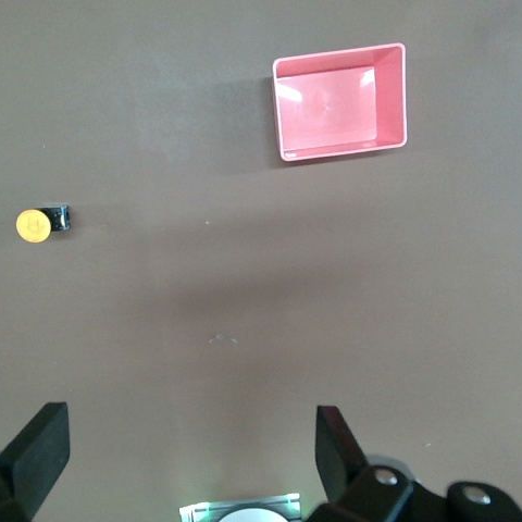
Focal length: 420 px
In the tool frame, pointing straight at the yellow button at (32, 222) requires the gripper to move up.
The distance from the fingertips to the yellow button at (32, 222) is 16in.
